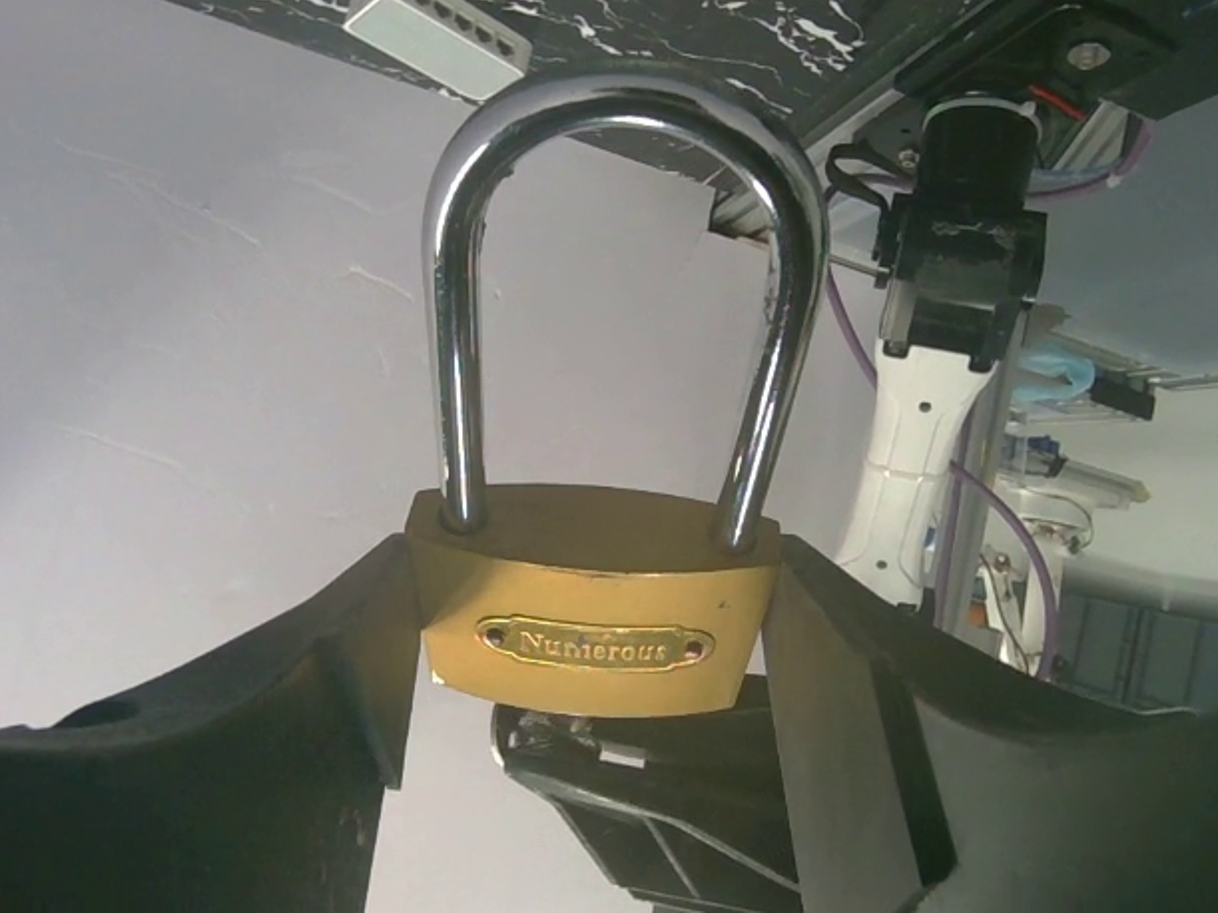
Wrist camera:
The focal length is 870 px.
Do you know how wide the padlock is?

Approximately 0.049m

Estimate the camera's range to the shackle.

Approximately 0.098m

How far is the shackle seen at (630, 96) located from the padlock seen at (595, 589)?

Approximately 0.068m

